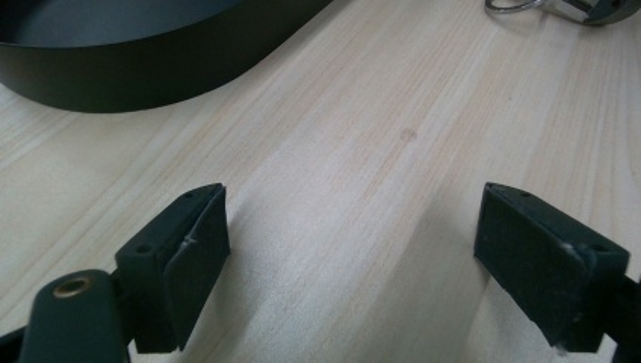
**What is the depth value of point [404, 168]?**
From the viewpoint of this photo, point [404, 168] is 117 millimetres away.

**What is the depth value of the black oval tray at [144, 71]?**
From the viewpoint of this photo, the black oval tray at [144, 71] is 115 millimetres away.

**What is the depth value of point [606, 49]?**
From the viewpoint of this photo, point [606, 49] is 148 millimetres away.

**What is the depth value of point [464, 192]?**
From the viewpoint of this photo, point [464, 192] is 112 millimetres away.

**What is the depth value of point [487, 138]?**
From the viewpoint of this photo, point [487, 138] is 123 millimetres away.

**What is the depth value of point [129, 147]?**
From the viewpoint of this photo, point [129, 147] is 120 millimetres away.

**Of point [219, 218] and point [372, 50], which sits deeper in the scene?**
Out of point [219, 218] and point [372, 50], the one further from the camera is point [372, 50].

